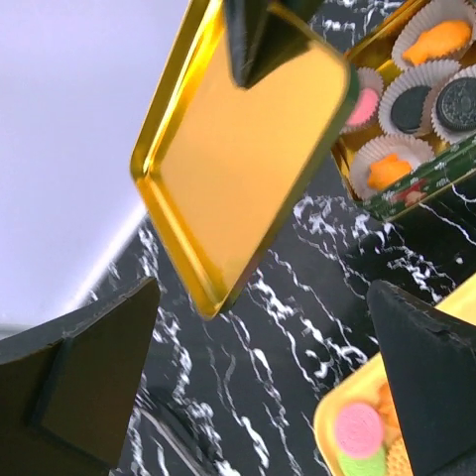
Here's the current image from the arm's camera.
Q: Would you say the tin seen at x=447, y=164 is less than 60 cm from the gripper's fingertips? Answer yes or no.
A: yes
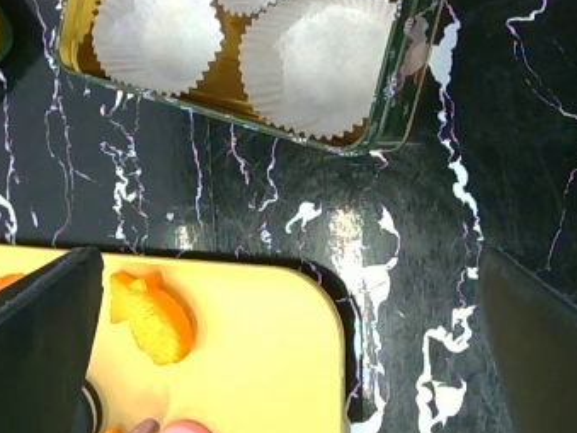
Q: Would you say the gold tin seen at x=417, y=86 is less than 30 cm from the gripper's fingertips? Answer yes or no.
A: yes
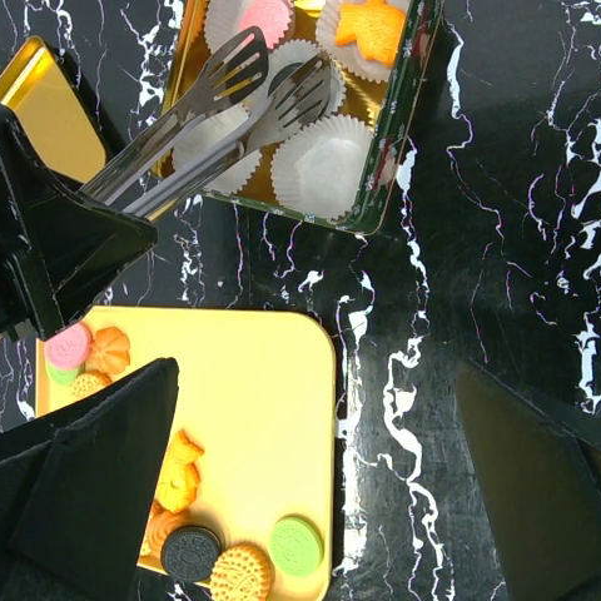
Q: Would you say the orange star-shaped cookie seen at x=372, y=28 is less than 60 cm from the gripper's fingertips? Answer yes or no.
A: yes
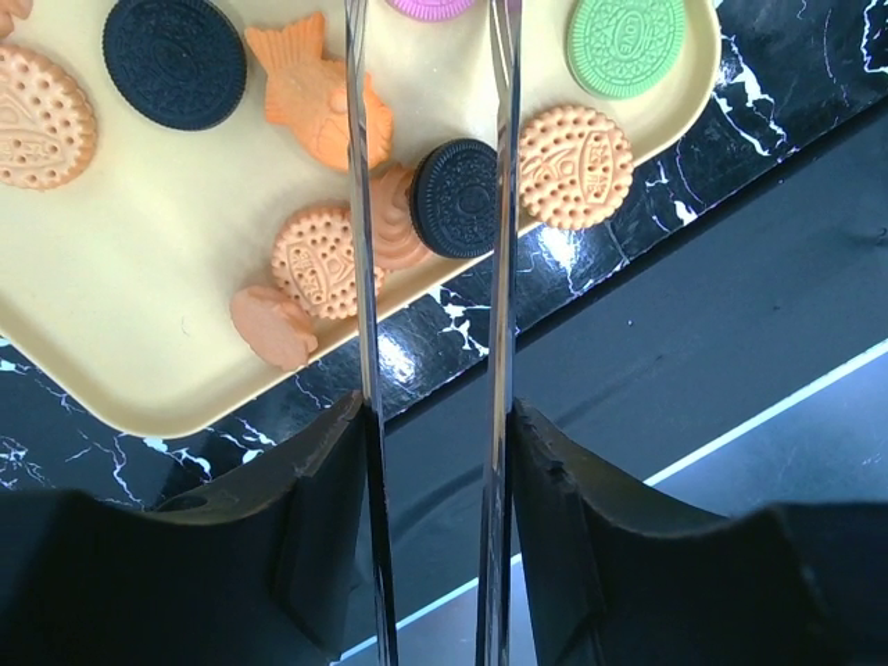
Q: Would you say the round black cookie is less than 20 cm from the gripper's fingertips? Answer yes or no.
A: yes
